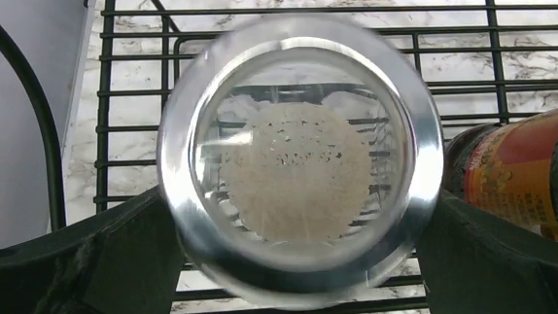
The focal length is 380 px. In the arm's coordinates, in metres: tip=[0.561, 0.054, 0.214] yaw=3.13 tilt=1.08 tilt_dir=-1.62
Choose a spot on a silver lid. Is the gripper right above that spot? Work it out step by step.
Silver lid: at (293, 273)
Spot straight below the gripper: (297, 184)
Gap right in the image: about -0.003 m
Gap up in the image: about -0.027 m
Image right, in the arm's axes = (cos(yaw), sin(yaw)) = (cos(3.13), sin(3.13)) = (-1.000, 0.012)
Image up, in the arm's axes = (-sin(yaw), cos(yaw)) = (-0.012, -1.000)
Move = gap right * image right + gap up * image up = -0.003 * (-1.000, 0.012) + (-0.027) * (-0.012, -1.000) = (0.003, 0.027) m
Target = tip + move = (0.561, 0.054) + (0.003, 0.027) = (0.564, 0.081) m
Length of the move = sqrt(0.003^2 + 0.027^2) = 0.027 m
Lined up (within 0.02 m)? 0.027 >= 0.02, so no
